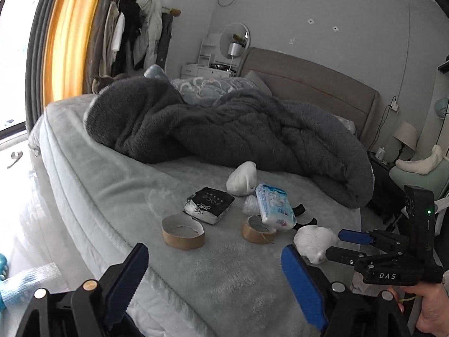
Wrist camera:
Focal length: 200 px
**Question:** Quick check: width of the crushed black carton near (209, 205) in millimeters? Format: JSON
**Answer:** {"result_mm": 59}

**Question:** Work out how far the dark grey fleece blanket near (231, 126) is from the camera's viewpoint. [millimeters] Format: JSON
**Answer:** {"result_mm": 491}

